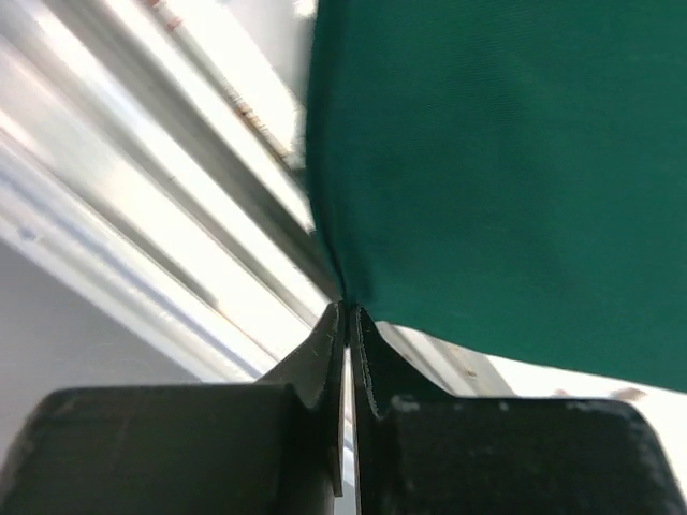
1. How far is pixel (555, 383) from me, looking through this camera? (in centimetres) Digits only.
19.7
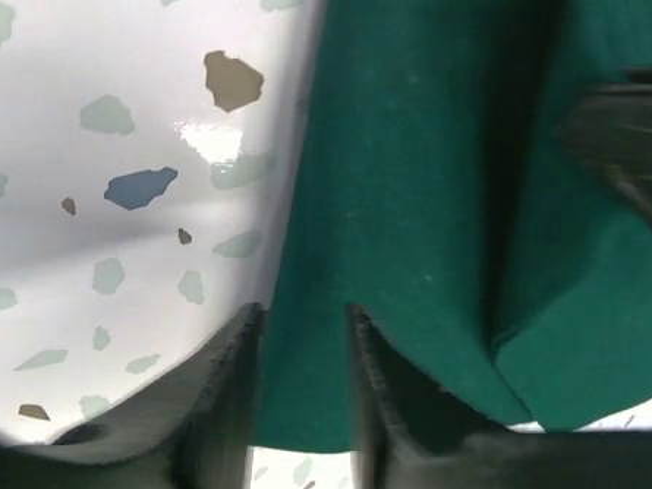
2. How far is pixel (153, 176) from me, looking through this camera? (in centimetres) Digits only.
15.6
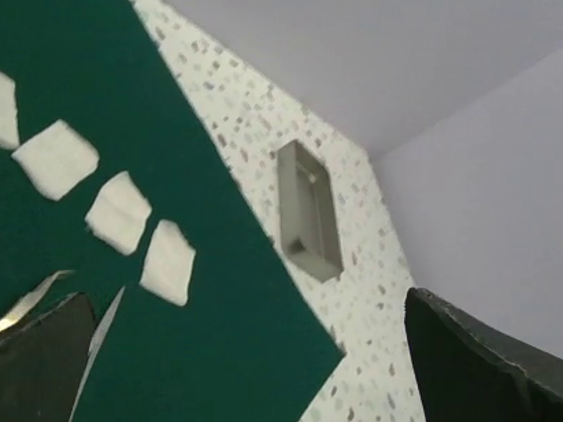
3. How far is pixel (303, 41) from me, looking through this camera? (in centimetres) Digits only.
81.8
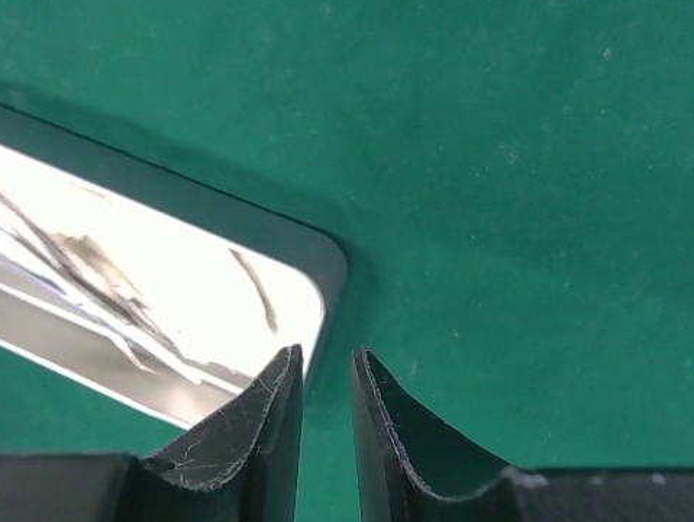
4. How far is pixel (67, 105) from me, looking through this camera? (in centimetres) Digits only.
20.8
